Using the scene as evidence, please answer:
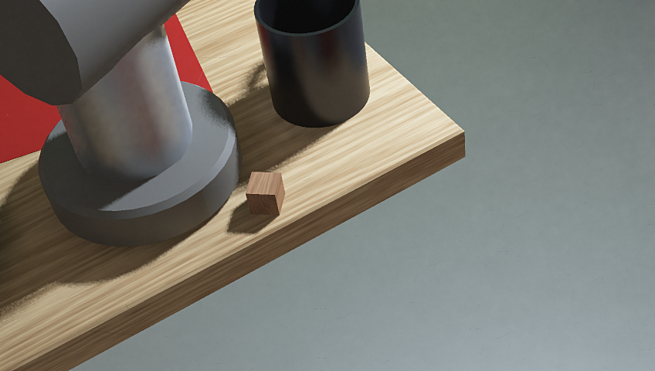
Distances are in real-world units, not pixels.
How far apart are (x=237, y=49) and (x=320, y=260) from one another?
1.067 metres

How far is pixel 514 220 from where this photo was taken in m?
1.867

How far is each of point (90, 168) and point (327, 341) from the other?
43.29 inches

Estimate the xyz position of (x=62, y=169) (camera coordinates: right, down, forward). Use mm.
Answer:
(-179, -11, 691)

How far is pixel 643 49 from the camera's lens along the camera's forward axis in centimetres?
215.2

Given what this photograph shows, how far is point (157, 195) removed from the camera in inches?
26.12

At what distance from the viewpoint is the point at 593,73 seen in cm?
211.8

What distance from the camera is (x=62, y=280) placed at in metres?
0.669

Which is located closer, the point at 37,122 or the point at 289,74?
the point at 289,74

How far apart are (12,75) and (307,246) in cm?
129.1

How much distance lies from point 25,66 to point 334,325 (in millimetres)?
1211

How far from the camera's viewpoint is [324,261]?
1852mm

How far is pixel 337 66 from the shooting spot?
27.83 inches

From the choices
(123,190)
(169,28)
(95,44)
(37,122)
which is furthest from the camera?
(169,28)

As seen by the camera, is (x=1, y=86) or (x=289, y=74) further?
(x=1, y=86)

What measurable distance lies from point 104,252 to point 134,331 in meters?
0.058

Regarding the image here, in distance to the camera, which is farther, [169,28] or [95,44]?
[169,28]

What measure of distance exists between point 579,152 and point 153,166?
1429 millimetres

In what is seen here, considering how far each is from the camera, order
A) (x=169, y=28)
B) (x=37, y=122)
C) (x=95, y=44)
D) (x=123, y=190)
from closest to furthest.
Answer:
(x=95, y=44)
(x=123, y=190)
(x=37, y=122)
(x=169, y=28)

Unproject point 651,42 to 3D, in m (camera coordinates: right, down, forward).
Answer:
(0.688, -0.303, 2.164)

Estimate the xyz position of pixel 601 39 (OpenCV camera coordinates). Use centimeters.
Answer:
(58.9, -31.5, 219.2)

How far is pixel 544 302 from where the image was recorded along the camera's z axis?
5.685 feet

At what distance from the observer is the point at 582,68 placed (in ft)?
7.001
